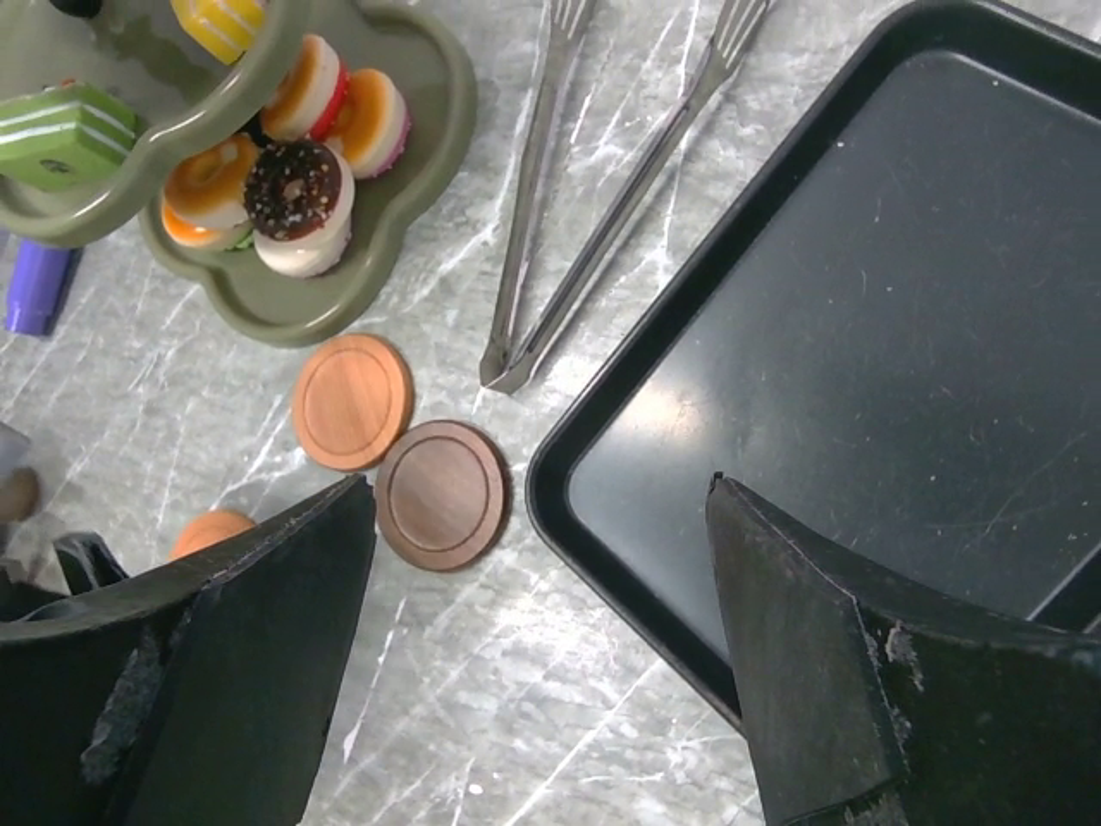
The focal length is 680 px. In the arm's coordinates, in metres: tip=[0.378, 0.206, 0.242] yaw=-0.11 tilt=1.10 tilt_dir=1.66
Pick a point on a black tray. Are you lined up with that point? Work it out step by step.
Black tray: at (873, 348)
Spot straight below the gripper: (712, 518)
Error right in the picture ~ 0.083 m
Error up in the picture ~ 0.083 m
Picture right, in the arm's axes = (cos(yaw), sin(yaw)) = (cos(-0.11), sin(-0.11)) = (0.994, -0.110)
Picture up, in the arm's axes = (-sin(yaw), cos(yaw)) = (0.110, 0.994)
Move = error right * picture right + error up * picture up = 0.083 * (0.994, -0.110) + 0.083 * (0.110, 0.994) = (0.092, 0.073) m
New position = tip + move = (0.378, 0.206) + (0.092, 0.073) = (0.470, 0.279) m
Distance to move = sqrt(0.092**2 + 0.073**2) = 0.117 m
Lined up (within 0.02 m)? 0.117 >= 0.02, so no
